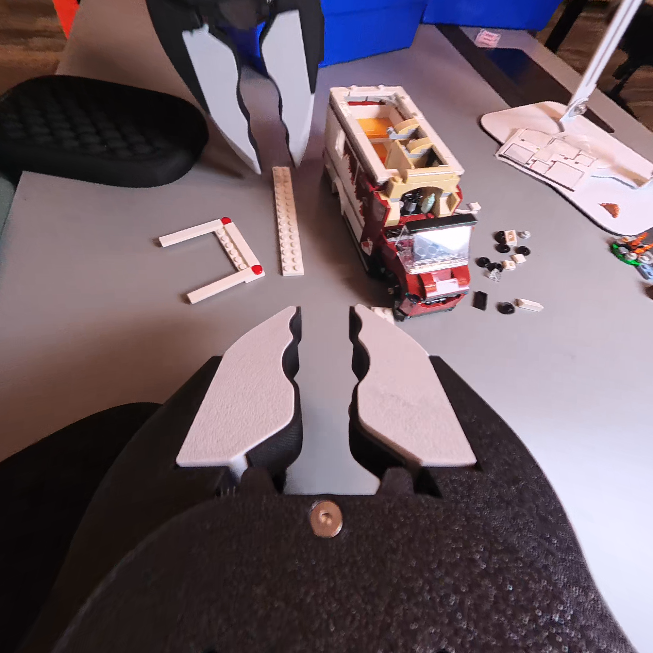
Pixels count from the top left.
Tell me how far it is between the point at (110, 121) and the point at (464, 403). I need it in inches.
13.9 inches

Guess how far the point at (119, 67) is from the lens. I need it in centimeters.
32.2 centimeters

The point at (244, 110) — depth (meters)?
0.202 meters

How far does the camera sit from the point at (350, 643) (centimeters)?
3.7 centimeters

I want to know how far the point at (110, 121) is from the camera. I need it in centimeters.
24.6 centimeters

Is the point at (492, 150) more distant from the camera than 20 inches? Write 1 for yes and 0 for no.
0

